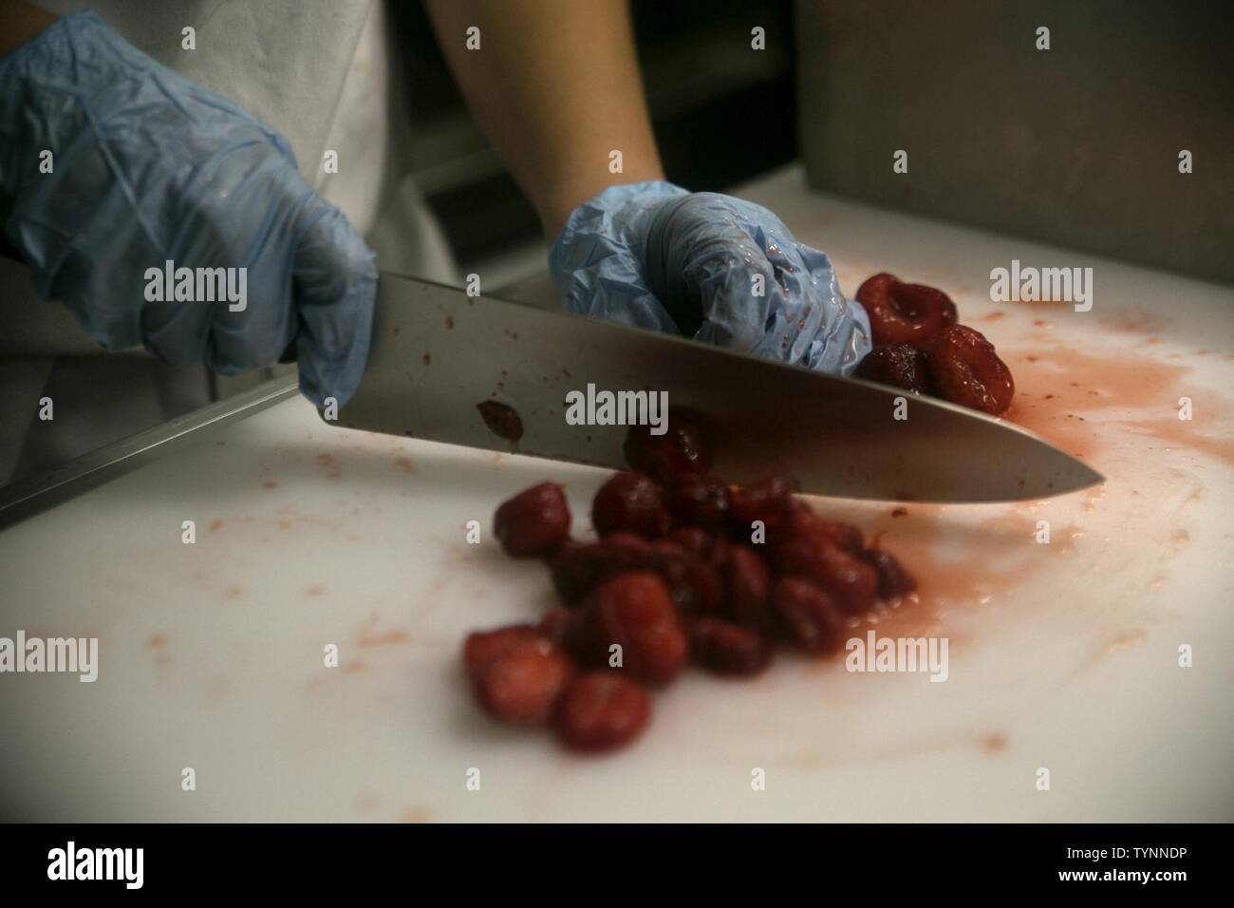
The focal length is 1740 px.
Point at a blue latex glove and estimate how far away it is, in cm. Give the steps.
Location: (707, 275)
Edge pixels: (564, 229), (868, 328)
Apparent size = √((868 - 564)² + (328 - 229)²) = 320 px
True size ≈ 11.7 cm
Depth = focal length · true size / apparent size = 1740 · 11.7 / 320 = 63.6 cm
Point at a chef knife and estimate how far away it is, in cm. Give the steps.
Location: (698, 378)
Edge pixels: (370, 353), (1098, 477)
Apparent size = √((1098 - 370)² + (477 - 353)²) = 738 px
True size ≈ 24.6 cm
Depth = focal length · true size / apparent size = 1740 · 24.6 / 738 = 58.0 cm
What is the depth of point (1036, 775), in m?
0.49
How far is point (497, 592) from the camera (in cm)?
55.5
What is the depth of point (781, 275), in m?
0.62
